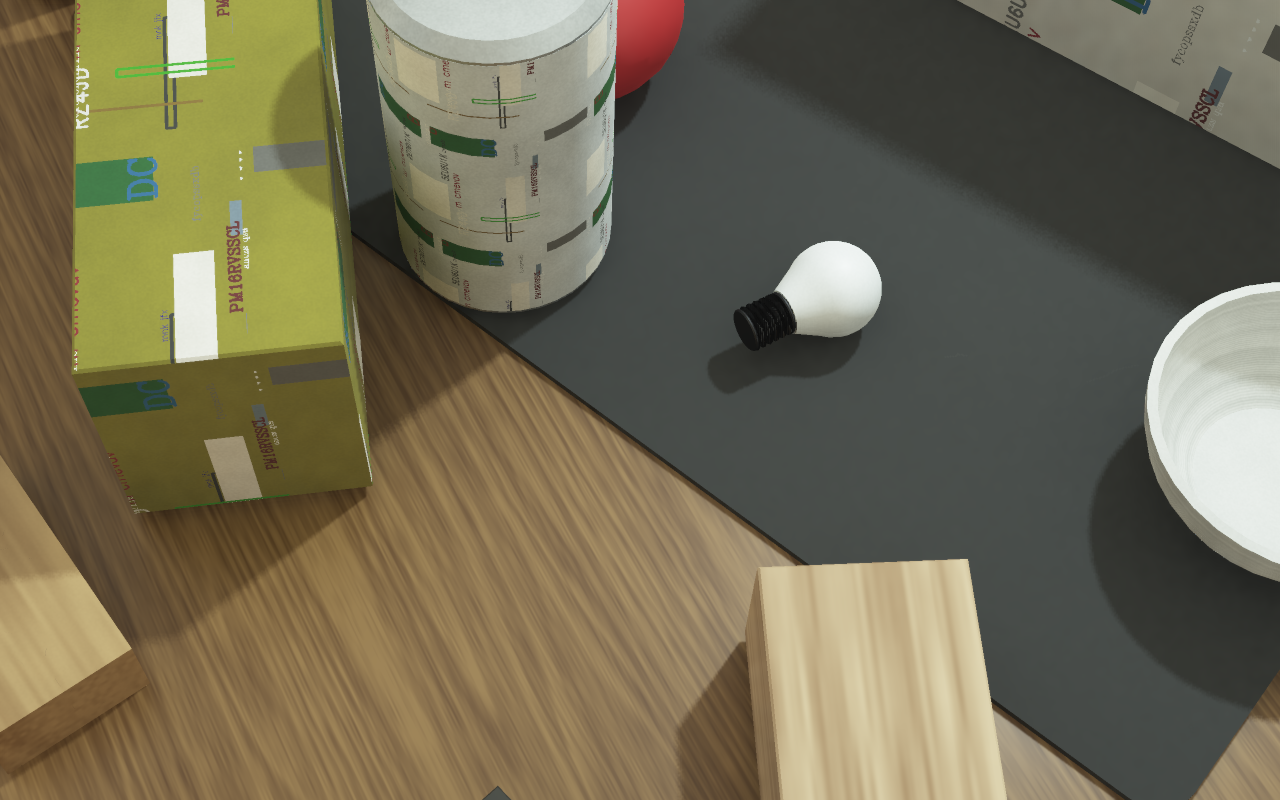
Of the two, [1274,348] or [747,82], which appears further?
[747,82]

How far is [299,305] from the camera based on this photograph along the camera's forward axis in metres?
0.472

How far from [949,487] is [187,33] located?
253mm

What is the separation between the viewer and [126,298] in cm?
47.1

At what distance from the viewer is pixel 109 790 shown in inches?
19.22

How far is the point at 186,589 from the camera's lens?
518 millimetres

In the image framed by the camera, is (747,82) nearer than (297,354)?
No

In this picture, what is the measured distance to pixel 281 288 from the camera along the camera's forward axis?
1.556 feet

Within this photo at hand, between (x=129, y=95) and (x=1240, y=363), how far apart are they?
1.078 feet

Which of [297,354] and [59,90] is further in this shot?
[59,90]

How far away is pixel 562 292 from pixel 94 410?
14.9 cm

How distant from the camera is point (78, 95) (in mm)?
504

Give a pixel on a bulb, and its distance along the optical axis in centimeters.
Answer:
(815,297), 54.3 centimeters

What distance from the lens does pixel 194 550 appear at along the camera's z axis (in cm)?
52.4

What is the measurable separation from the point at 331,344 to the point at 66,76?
0.205m

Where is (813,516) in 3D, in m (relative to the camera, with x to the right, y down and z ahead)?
(0.050, 0.034, 0.533)

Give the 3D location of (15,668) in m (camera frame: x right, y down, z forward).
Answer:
(-0.162, 0.070, 0.479)

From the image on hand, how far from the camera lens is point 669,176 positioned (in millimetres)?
594
